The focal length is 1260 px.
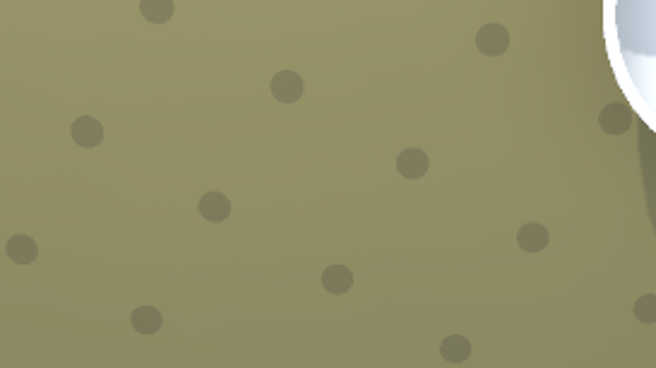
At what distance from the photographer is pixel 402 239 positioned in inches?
13.17

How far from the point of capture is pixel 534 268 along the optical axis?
1.096 feet

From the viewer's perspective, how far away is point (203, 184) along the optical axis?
33.4cm

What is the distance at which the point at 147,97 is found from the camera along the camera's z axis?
1.079 feet

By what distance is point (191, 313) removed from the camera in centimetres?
34.4

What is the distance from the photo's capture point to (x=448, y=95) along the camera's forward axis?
0.323 meters
